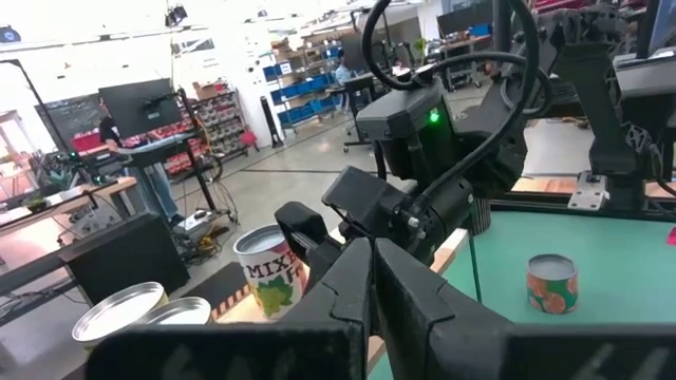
Seen from the camera, pixel (541, 288) lies at a depth of 46 cm.
Of pixel (374, 196) and pixel (75, 201), nearest the camera position is pixel (374, 196).
The picture puts pixel (586, 114) at a depth of 51 cm.
Going straight from pixel (218, 35) to pixel (51, 32) covers 209 cm.
